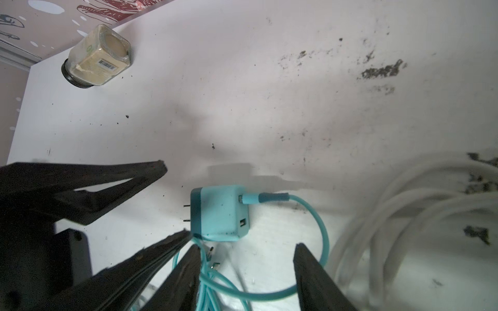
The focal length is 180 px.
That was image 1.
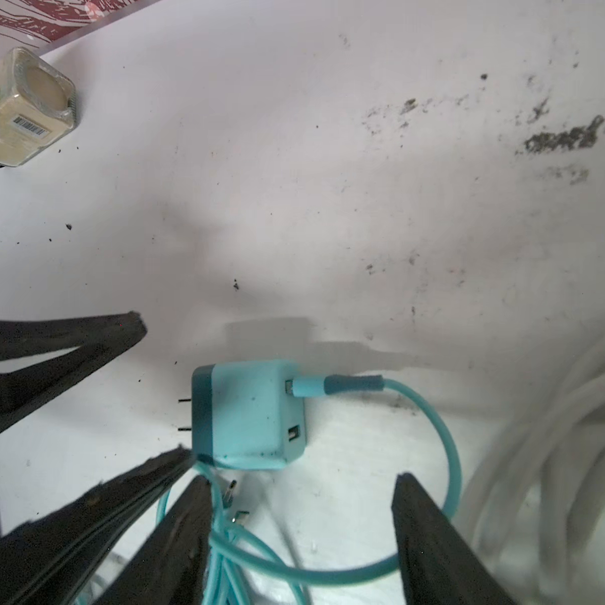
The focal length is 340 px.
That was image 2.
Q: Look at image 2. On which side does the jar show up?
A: left
